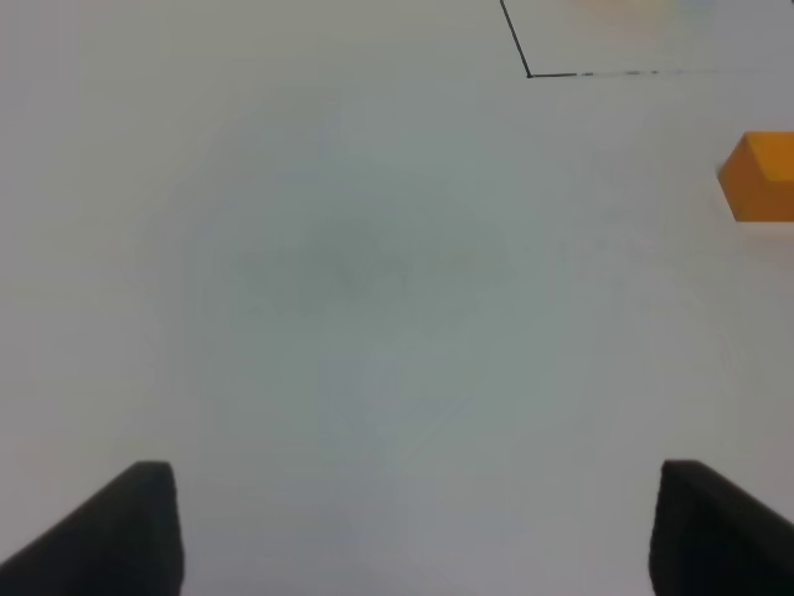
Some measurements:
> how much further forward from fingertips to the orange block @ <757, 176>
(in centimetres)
Approx. 32.4 cm.
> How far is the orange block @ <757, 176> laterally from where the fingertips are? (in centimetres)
I'd say 20.1 cm right.
